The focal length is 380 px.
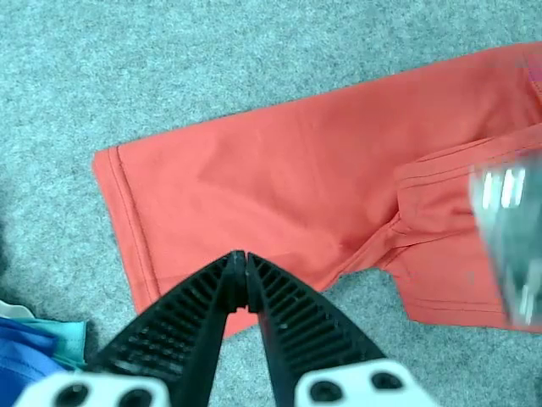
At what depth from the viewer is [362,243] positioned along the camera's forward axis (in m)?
0.283

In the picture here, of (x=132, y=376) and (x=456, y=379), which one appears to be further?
(x=456, y=379)

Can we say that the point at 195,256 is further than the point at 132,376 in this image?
Yes

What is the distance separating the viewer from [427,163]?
11.07 inches

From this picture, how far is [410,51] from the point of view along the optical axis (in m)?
0.296

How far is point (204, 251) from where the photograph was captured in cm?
29.3

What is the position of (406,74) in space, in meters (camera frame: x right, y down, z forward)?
(0.111, -0.094, 0.293)

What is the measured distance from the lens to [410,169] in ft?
0.931

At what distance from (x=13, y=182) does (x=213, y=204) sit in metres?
0.166

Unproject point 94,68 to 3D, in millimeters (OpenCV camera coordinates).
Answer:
(-136, -106, 316)

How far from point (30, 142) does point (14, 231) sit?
0.073m

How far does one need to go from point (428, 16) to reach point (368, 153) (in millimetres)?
115

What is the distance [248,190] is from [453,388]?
0.201 m

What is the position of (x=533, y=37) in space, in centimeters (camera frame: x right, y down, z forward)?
(20.5, -12.1, 28.8)

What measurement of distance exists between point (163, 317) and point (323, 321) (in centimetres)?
4.0

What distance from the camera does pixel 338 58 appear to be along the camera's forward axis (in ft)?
0.989

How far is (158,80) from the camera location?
31.0cm

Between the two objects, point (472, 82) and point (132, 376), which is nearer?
point (132, 376)

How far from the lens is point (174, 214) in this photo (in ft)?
0.978

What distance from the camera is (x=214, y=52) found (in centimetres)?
30.8

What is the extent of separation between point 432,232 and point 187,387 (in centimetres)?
24.5
